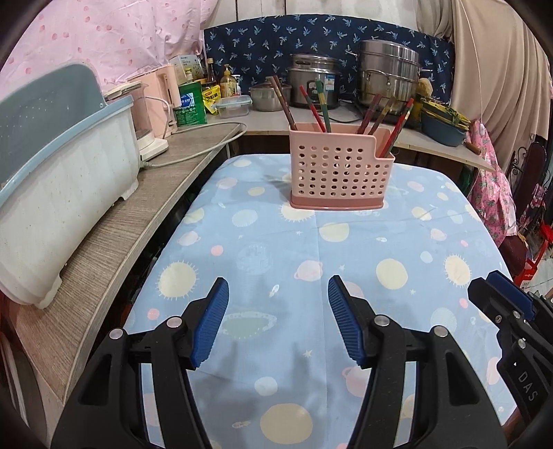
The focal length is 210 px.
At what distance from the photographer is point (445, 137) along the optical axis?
602 mm

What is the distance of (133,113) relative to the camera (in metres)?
0.466

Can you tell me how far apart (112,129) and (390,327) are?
0.402 m

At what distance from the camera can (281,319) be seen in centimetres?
23.9

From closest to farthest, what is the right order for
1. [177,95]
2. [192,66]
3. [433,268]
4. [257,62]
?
[433,268] → [177,95] → [192,66] → [257,62]

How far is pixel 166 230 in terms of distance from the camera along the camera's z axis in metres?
0.383

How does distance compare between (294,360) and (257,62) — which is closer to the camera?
(294,360)

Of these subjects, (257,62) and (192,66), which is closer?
(192,66)

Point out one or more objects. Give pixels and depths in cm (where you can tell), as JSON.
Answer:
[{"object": "steel steamer pot", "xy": [389, 78], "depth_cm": 58.8}, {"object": "blue planet-print cloth", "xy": [311, 263], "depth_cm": 29.8}, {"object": "pink perforated utensil holder", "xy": [340, 173], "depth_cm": 33.6}, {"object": "wooden counter", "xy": [138, 214], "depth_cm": 30.1}, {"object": "blender", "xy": [145, 121], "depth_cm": 48.3}, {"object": "rice cooker", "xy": [313, 79]}]

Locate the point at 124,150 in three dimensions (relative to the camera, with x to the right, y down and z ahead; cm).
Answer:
(-26.4, -12.6, 28.2)

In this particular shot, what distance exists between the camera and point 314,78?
733 mm

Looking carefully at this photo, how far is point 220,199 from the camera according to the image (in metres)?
0.422

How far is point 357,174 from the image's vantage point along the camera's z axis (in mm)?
336

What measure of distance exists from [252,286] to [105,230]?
268 millimetres

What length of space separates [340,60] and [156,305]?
1268mm

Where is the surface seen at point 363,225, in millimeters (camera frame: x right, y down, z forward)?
(148, 3, 345)

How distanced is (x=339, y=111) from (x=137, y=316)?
1.001 metres

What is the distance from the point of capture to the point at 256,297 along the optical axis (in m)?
0.262
